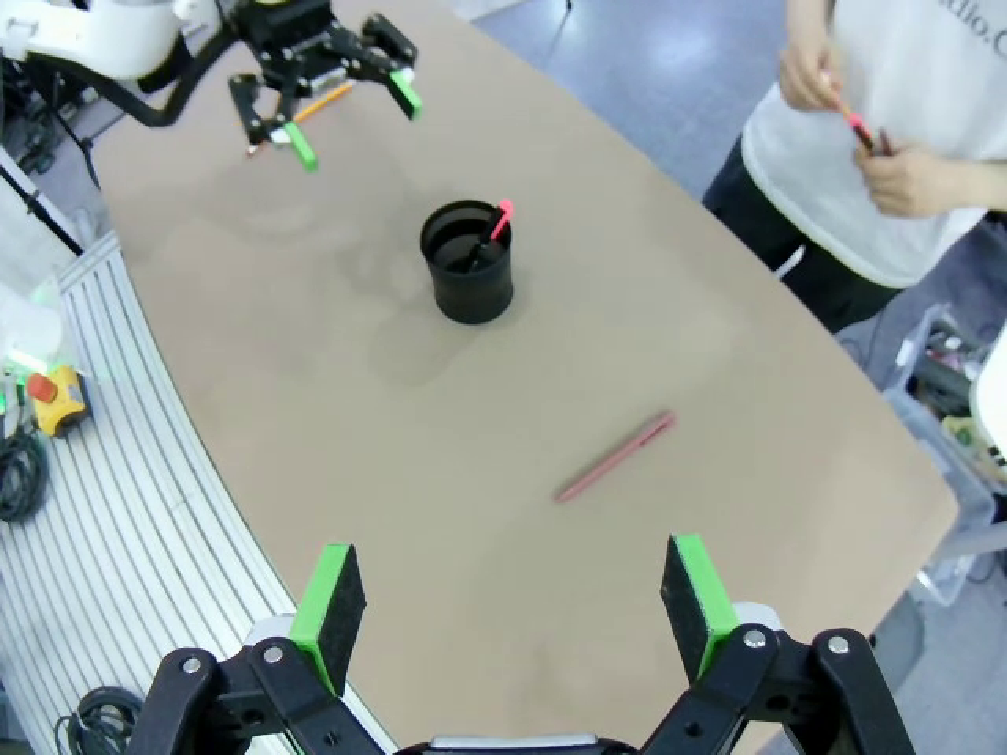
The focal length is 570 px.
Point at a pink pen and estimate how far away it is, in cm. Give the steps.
Pixel: (663, 423)
Edges: (555, 500), (672, 415)
Apparent size = √((672 − 555)² + (500 − 415)²) = 145 px
True size ≈ 13.9 cm
Depth = focal length × true size ÷ apparent size = 570 × 13.9 ÷ 145 = 54.6 cm
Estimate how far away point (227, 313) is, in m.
0.59
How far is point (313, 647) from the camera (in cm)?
9.8
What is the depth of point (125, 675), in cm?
58.1
